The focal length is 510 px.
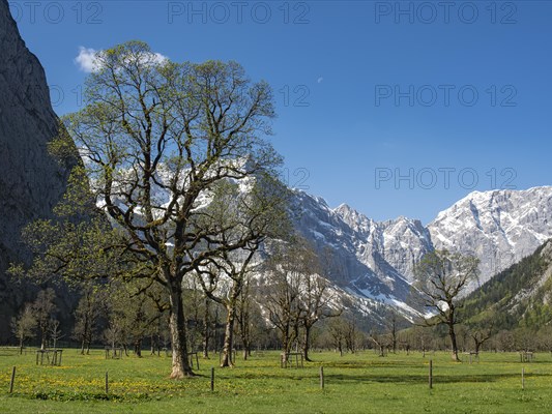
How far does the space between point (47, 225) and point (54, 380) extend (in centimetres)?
1195

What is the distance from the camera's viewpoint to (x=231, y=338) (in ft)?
189

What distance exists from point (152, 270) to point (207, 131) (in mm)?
12719

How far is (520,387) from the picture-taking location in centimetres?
3991

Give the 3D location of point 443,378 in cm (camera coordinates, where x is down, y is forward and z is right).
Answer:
(1677, 5057, 1641)

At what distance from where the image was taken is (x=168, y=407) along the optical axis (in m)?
26.0

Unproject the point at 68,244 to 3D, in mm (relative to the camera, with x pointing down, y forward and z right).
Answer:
(3031, 41033, -16616)

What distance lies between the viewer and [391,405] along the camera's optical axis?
28572 mm

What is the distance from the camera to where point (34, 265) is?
40375 millimetres

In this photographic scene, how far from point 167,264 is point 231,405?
17.7 m

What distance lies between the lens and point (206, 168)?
43488mm

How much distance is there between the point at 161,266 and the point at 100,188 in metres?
7.81

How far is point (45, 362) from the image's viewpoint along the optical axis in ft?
219

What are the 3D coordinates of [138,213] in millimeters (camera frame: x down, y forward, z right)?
(601, 45778, -12309)

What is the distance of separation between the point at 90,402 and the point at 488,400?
76.5ft

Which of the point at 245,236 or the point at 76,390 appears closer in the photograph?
the point at 76,390

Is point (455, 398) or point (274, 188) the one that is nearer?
point (455, 398)

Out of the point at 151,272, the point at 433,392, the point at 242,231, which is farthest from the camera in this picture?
the point at 242,231

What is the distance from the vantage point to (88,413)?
23839 mm

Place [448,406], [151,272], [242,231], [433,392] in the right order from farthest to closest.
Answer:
[242,231] → [151,272] → [433,392] → [448,406]

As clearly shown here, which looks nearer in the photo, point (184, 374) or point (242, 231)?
point (184, 374)

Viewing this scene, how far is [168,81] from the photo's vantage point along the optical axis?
143 feet

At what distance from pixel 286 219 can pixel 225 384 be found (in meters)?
16.1
